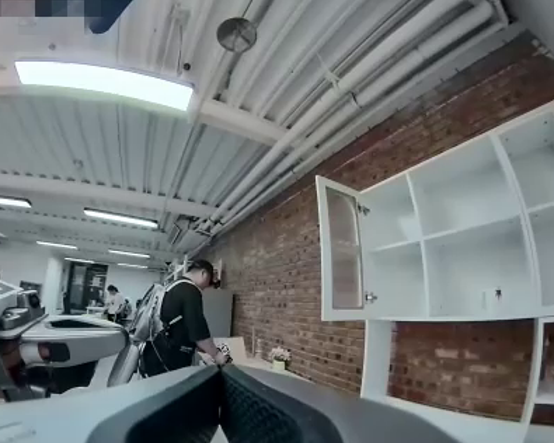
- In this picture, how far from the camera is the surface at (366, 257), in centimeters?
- That's 106.0 centimeters.
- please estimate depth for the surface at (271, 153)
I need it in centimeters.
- 181.0 centimeters from the camera.
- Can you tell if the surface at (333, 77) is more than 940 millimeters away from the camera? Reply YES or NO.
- YES
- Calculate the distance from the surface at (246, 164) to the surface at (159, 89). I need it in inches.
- 57.3 inches or so.
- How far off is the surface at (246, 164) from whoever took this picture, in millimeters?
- Looks like 2511 millimeters.
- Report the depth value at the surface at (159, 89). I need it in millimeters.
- Somewhere near 1100 millimeters.
